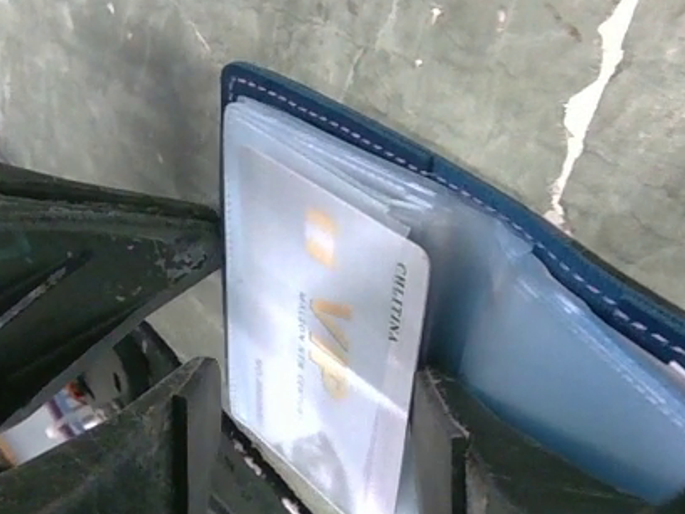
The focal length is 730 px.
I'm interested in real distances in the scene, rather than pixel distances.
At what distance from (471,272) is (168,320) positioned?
0.540 feet

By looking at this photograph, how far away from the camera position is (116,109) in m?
0.23

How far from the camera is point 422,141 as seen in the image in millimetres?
134

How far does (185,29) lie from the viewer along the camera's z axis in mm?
184

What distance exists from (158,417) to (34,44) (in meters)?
0.21

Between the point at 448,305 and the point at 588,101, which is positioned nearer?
the point at 588,101

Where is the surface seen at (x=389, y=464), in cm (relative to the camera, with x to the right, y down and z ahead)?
(1.0, 4.5, 15.5)

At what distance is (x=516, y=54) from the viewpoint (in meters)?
0.11

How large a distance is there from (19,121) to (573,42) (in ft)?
0.89

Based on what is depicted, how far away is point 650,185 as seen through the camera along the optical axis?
0.10 meters

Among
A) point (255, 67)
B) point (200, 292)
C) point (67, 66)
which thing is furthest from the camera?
point (67, 66)

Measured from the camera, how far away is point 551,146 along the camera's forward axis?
0.371 ft

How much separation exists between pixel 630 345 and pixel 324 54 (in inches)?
3.22

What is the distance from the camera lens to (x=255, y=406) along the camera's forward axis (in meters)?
0.19

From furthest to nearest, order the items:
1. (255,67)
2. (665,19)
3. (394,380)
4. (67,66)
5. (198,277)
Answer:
(67,66)
(198,277)
(255,67)
(394,380)
(665,19)

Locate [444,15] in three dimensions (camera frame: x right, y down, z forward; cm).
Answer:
(1.7, -3.9, 12.1)

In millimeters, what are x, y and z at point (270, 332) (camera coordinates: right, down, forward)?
(-17, 18, 170)

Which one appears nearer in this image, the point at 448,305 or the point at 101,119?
the point at 448,305

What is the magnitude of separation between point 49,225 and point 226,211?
42 millimetres

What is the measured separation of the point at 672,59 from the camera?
0.10m

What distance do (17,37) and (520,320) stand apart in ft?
0.80

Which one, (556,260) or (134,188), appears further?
(134,188)

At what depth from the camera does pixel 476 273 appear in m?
0.12
